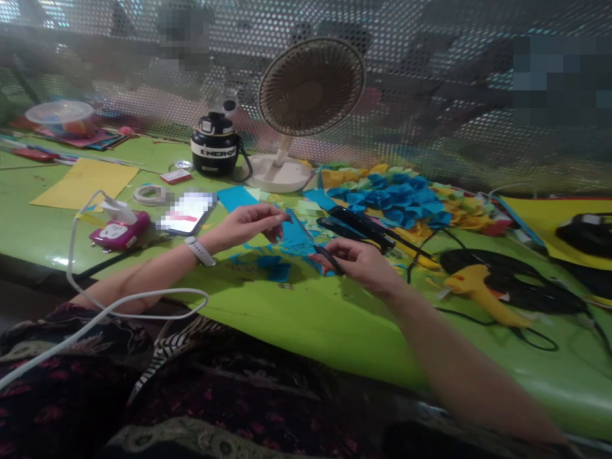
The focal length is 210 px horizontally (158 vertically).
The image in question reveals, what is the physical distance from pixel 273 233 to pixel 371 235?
231 millimetres

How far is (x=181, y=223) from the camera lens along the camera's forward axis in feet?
1.135

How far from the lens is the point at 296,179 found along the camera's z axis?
552 mm

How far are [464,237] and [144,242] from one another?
2.322ft

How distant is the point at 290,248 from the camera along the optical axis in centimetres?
40.4

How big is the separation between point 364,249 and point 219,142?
1.352ft

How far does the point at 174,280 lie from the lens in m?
0.242

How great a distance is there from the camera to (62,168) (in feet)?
1.106

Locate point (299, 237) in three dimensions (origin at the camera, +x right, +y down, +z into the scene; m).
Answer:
(-0.016, 0.020, 0.438)

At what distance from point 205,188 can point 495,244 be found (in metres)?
0.679

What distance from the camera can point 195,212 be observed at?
0.377m

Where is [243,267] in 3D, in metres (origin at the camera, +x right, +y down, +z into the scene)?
(-0.102, 0.085, 0.338)

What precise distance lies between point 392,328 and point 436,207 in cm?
37.3

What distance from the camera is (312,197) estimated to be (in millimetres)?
557

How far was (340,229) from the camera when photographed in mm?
483

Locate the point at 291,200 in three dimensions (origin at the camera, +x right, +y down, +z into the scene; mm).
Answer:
(-38, -94, 526)

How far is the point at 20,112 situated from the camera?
363 millimetres

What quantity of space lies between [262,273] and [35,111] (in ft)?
2.640
